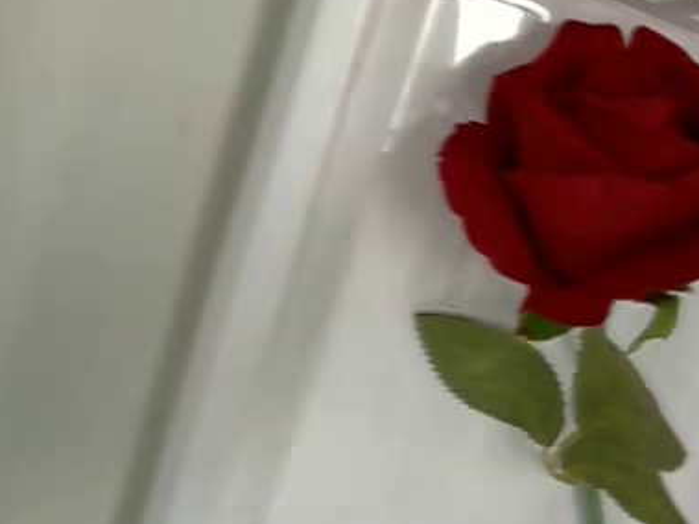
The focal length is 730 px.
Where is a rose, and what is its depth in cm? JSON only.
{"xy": [591, 170], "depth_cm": 16.7}
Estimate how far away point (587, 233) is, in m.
0.166
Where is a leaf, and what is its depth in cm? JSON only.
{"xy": [491, 371], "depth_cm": 23.0}
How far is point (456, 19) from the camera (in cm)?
21.5
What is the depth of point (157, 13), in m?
0.203
